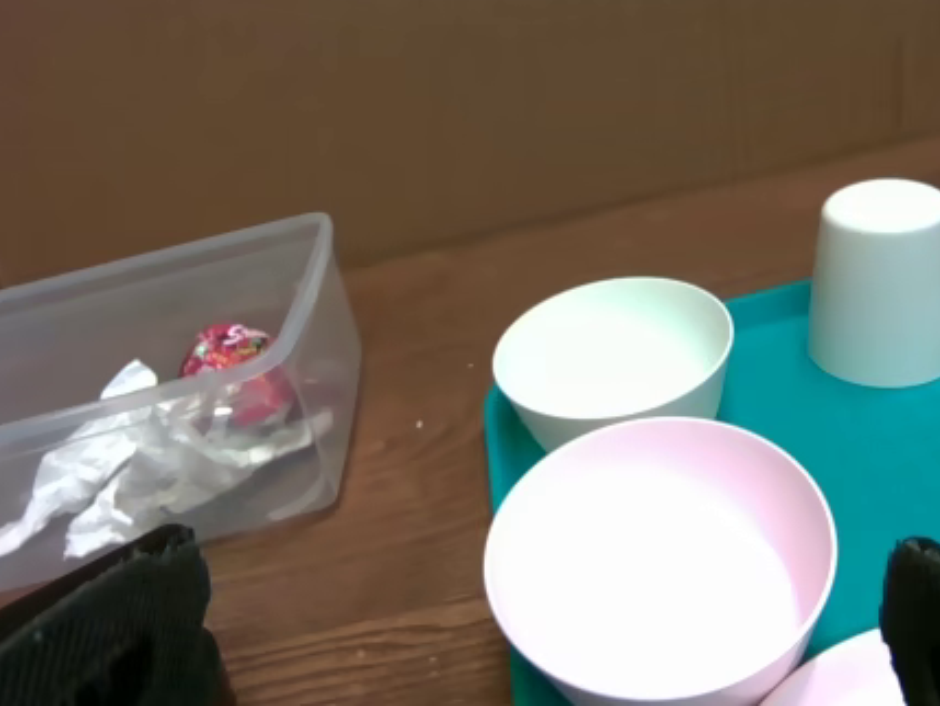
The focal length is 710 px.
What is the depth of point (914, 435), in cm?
32.1
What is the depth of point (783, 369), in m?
0.381
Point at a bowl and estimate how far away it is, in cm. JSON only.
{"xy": [660, 560], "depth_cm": 28.1}
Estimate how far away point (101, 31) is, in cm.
52.1
